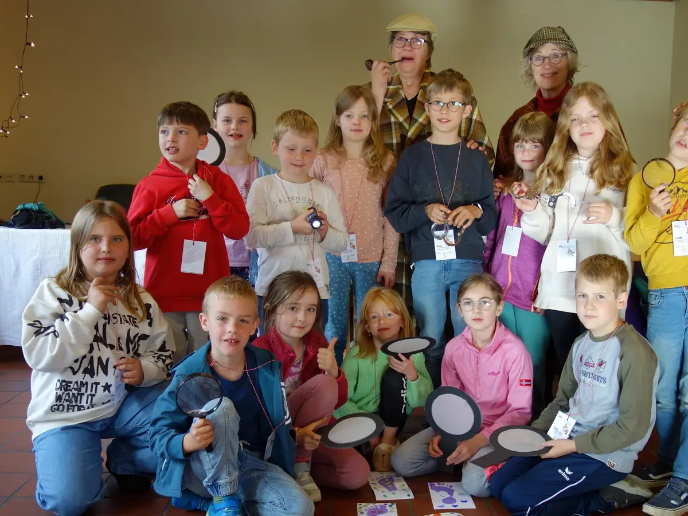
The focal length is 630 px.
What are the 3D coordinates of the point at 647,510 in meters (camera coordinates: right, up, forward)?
(1.12, -0.94, 2.29)

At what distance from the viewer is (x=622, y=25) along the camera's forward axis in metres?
6.86

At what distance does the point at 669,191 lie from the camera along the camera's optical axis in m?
2.37

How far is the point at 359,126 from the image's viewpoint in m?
3.15

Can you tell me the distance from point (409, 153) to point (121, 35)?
16.0 ft

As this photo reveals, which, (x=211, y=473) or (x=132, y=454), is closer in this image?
(x=211, y=473)

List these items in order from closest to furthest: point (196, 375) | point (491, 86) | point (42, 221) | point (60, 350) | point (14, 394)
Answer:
1. point (196, 375)
2. point (60, 350)
3. point (14, 394)
4. point (42, 221)
5. point (491, 86)

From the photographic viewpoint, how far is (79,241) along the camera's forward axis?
245 cm

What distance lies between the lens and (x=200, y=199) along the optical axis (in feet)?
8.91

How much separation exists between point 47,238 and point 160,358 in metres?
2.13

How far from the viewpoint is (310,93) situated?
681 cm

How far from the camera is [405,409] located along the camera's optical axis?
112 inches

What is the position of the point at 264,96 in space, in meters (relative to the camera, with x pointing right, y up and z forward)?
(-0.85, 1.72, 6.80)

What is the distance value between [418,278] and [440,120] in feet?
2.48

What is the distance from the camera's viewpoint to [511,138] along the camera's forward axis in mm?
3227

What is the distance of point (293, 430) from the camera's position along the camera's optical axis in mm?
2482

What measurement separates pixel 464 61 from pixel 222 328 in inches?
215

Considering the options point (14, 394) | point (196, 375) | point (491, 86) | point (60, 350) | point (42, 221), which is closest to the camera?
point (196, 375)

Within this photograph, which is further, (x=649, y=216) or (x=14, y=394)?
(x=14, y=394)

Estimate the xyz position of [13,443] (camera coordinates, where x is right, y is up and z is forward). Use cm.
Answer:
(-149, -84, 295)

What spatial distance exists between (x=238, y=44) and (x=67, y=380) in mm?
5190

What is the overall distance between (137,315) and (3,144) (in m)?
2.28
